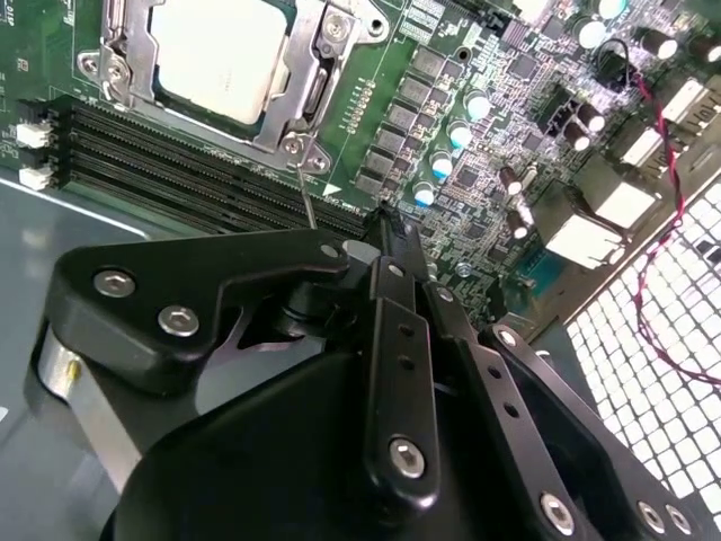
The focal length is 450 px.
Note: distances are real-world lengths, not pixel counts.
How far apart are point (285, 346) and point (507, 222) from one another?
0.13 meters

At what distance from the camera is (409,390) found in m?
0.08

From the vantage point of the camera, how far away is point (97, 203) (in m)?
0.21

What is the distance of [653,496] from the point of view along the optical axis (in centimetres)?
8.5

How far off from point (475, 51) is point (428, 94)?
0.02 m

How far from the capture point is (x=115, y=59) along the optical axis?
162 millimetres

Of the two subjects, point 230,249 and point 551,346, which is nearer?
point 230,249

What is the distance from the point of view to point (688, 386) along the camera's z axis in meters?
0.13

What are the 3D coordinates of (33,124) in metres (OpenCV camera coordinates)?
(-0.125, -0.055, 0.169)

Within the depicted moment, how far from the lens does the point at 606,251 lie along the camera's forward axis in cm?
16.9

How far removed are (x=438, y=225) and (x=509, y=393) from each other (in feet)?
0.40

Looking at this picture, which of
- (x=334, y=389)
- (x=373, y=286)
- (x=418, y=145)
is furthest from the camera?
(x=418, y=145)

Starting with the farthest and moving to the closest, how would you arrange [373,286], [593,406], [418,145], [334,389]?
[418,145] → [593,406] → [373,286] → [334,389]

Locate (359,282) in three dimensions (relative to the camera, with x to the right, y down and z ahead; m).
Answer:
(0.000, 0.004, 0.119)

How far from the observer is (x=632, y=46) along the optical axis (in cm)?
15.3

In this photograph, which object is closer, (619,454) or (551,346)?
(619,454)

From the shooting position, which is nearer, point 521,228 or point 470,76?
point 470,76

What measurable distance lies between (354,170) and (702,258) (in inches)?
4.99

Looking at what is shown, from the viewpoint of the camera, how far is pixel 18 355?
14.7 centimetres

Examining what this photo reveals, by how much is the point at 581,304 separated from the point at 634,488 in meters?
0.10

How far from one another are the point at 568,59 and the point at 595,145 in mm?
36

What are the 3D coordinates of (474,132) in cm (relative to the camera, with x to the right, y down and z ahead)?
(4.5, -5.3, 17.5)

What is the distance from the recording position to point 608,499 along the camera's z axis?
83 mm
